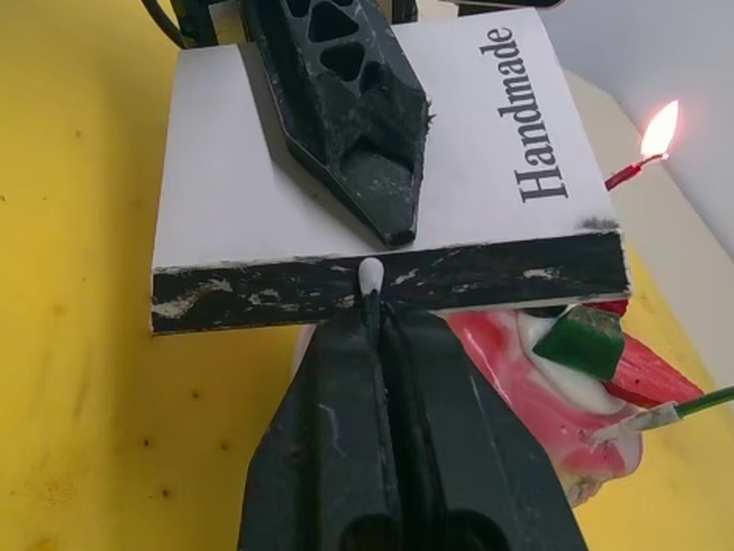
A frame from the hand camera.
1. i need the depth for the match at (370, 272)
4.2 inches
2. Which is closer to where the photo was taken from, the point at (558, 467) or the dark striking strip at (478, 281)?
the dark striking strip at (478, 281)
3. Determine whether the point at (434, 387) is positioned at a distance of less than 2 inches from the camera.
no
